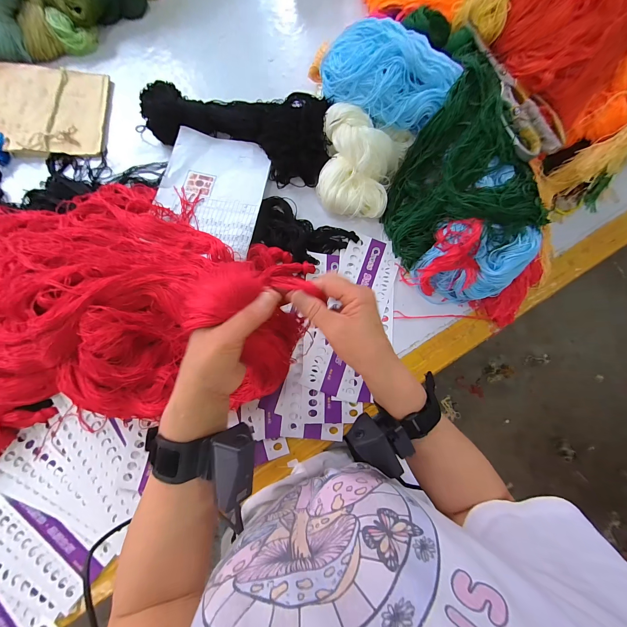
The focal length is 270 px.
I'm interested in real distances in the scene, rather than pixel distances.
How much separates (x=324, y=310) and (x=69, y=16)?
2.093 feet

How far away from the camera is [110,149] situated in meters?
0.431

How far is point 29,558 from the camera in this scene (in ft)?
1.095

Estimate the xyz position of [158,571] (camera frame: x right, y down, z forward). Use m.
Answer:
(-0.128, 0.214, 0.223)

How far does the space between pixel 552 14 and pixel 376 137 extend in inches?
10.42

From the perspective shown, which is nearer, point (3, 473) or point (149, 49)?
point (3, 473)

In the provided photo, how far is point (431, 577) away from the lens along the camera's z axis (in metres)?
0.165

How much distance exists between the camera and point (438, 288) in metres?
0.402

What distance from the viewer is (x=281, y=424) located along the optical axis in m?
0.367

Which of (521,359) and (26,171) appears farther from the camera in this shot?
(521,359)

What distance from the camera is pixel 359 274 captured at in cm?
40.9

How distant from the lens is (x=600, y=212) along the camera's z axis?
0.448 meters

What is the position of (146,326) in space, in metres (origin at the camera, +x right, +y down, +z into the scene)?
(-0.212, 0.017, 0.341)

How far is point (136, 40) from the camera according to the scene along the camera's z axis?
1.538 ft

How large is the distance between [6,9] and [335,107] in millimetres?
528

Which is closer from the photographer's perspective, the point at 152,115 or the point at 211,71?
the point at 152,115

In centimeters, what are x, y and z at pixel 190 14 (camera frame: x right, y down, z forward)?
(-22.3, -54.1, 48.8)

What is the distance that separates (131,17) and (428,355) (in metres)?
0.765

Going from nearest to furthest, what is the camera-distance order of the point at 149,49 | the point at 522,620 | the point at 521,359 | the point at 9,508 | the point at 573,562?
the point at 522,620
the point at 573,562
the point at 9,508
the point at 149,49
the point at 521,359

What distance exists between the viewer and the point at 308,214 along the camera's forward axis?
0.424 m

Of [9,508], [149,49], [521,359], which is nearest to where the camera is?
[9,508]

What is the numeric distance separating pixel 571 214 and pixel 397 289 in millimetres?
330

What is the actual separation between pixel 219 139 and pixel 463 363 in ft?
3.729
